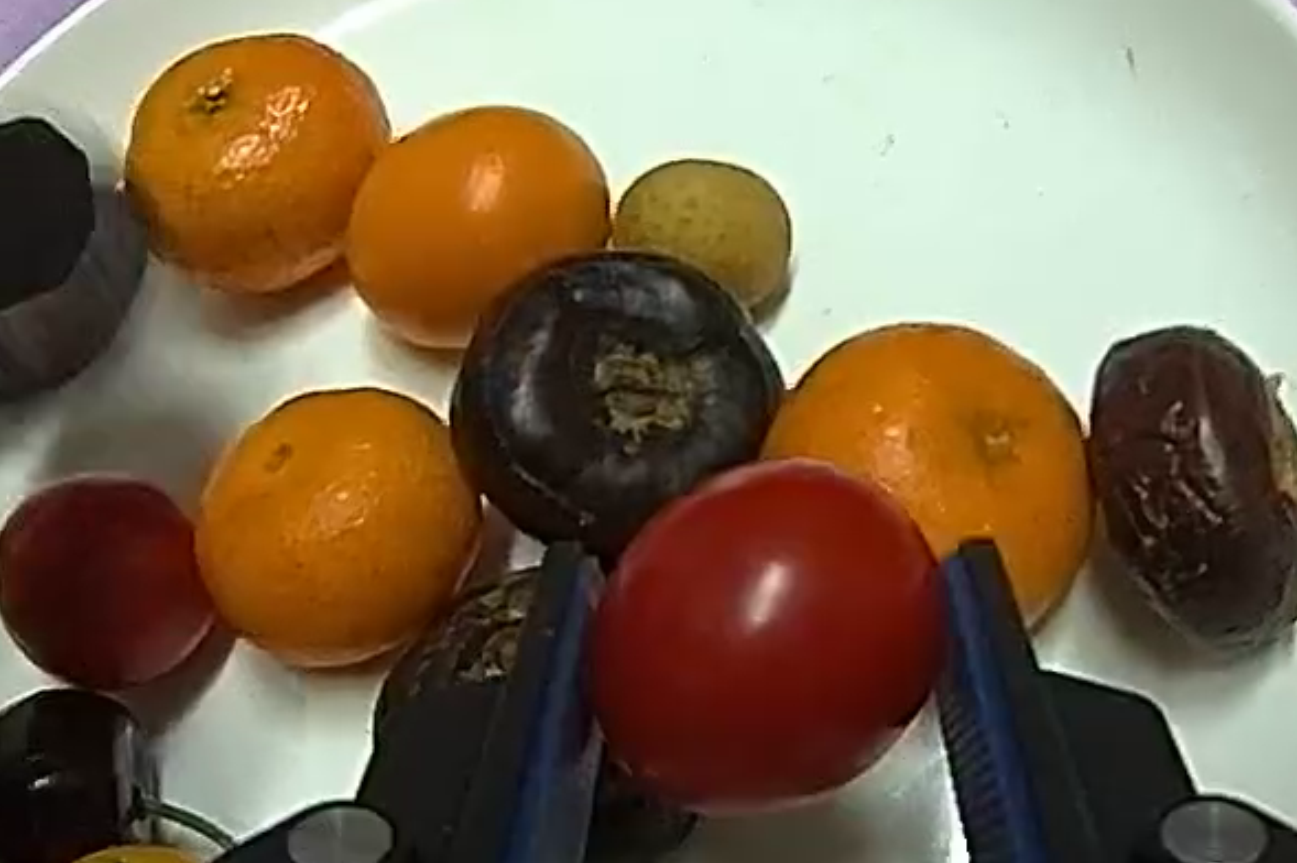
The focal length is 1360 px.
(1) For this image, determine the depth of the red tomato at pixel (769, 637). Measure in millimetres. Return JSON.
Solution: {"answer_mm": 104}
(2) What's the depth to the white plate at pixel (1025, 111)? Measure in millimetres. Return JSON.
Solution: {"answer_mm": 221}
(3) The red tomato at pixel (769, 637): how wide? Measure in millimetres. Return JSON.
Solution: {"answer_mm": 32}
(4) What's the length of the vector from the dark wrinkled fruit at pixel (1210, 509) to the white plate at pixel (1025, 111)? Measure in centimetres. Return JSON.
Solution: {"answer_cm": 9.4}
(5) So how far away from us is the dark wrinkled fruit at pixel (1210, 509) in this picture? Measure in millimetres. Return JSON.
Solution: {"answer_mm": 143}
